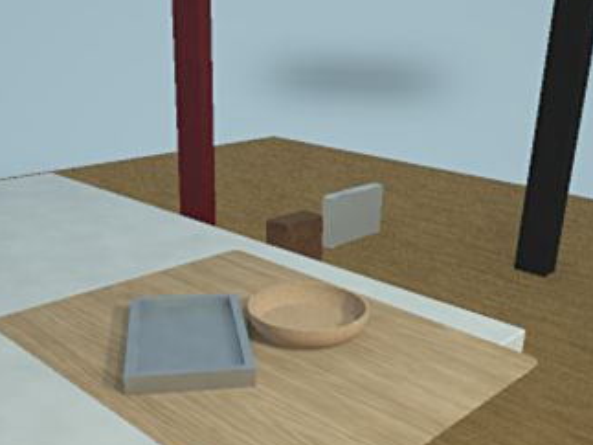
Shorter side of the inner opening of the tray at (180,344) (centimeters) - 9 cm
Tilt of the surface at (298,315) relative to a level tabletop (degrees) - 0 degrees
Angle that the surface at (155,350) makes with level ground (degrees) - 0 degrees
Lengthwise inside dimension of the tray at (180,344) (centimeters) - 15 cm
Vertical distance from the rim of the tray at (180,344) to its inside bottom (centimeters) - 1 cm
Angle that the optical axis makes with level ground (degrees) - 17 degrees
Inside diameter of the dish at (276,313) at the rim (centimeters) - 12 cm
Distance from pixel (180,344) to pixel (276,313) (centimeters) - 12 cm
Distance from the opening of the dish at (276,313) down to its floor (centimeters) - 2 cm
